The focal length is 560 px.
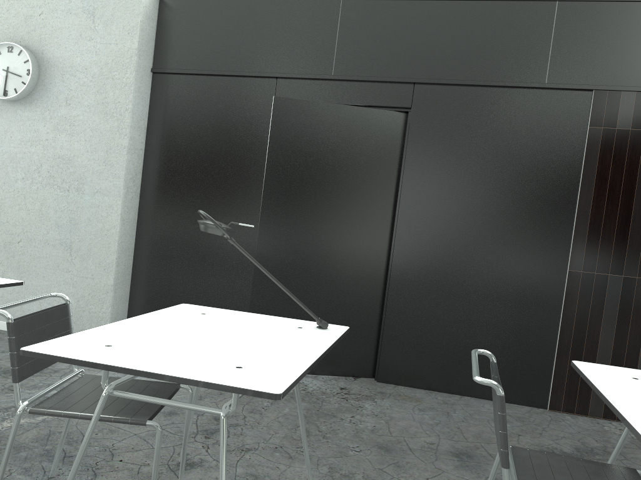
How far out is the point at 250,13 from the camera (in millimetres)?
3879

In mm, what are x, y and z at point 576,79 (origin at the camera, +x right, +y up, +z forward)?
(1562, 982, 3382)

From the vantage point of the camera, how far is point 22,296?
4051 mm

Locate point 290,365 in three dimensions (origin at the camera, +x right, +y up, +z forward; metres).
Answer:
(-0.08, -0.34, 1.50)

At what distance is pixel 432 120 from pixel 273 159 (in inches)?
41.7

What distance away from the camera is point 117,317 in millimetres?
3990

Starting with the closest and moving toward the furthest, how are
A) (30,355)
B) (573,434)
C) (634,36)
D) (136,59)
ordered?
(30,355), (573,434), (634,36), (136,59)

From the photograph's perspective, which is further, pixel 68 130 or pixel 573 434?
pixel 68 130

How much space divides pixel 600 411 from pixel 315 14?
3144mm

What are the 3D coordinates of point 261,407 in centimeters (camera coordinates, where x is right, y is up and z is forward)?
(-32, -92, 303)

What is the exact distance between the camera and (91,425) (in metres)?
1.49

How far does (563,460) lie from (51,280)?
11.7 ft

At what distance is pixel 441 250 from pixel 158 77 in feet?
7.77

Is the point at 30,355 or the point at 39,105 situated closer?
the point at 30,355

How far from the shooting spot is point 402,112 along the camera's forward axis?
3693mm

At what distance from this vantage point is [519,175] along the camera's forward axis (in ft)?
11.4

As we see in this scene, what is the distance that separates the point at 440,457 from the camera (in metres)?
2.61

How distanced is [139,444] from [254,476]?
22.1 inches

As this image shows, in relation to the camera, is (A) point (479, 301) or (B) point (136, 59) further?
(B) point (136, 59)

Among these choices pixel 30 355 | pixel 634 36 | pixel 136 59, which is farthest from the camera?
pixel 136 59

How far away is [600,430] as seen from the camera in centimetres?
320

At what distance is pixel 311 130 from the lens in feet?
11.9

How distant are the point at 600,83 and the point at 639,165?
54cm
